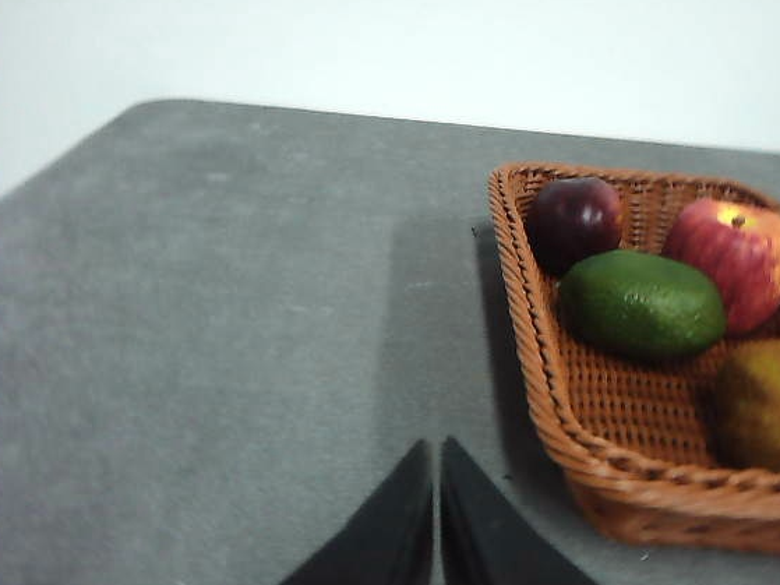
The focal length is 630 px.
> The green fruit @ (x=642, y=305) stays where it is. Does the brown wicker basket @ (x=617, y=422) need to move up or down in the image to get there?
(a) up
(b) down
a
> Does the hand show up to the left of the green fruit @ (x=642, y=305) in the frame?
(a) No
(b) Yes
b
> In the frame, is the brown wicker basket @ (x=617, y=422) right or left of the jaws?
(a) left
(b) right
b
